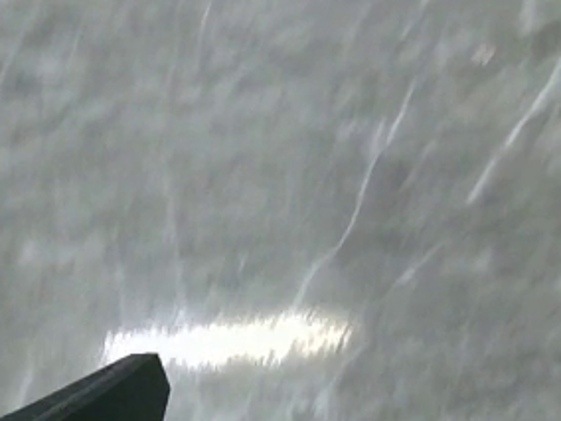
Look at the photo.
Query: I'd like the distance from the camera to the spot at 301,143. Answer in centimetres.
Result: 33.0
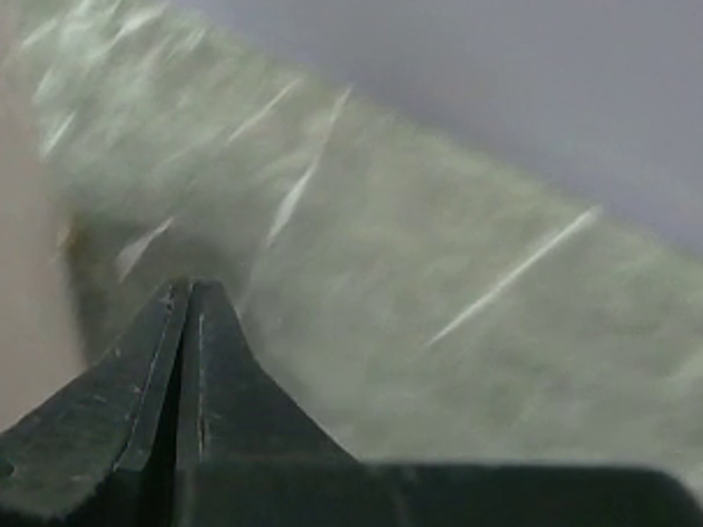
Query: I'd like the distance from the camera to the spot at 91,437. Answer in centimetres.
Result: 8.3
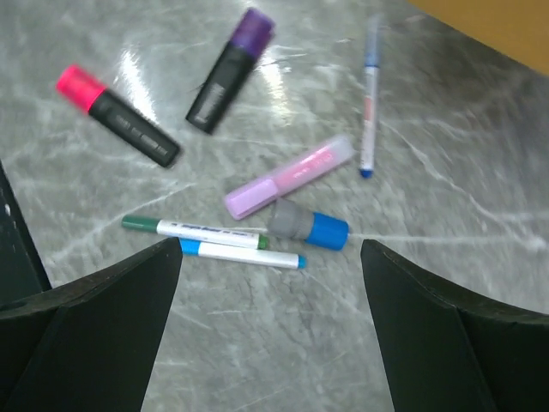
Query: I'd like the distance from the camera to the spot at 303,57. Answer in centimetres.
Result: 28.9
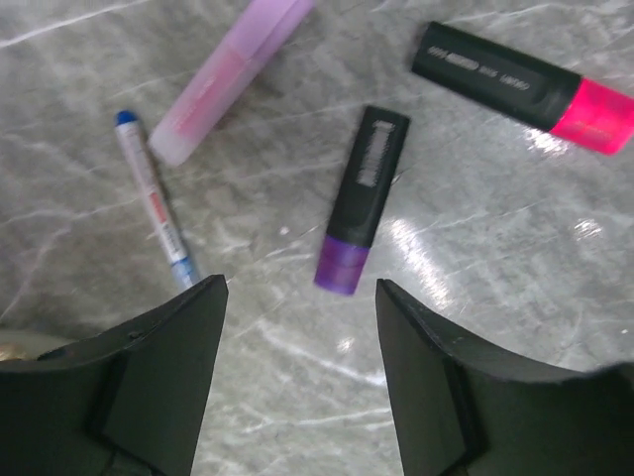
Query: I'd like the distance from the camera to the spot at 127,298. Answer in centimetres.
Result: 27.7
